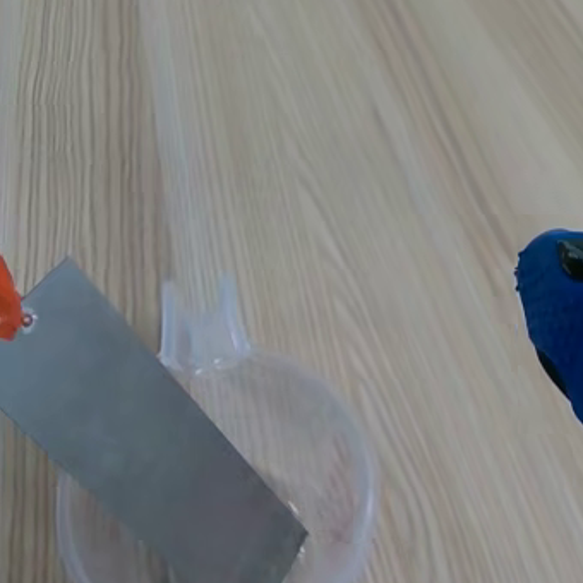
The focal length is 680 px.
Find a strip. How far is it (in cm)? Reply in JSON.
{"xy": [136, 438], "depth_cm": 20.3}
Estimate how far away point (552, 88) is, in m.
0.458
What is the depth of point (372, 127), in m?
0.422
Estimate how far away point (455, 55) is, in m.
0.472
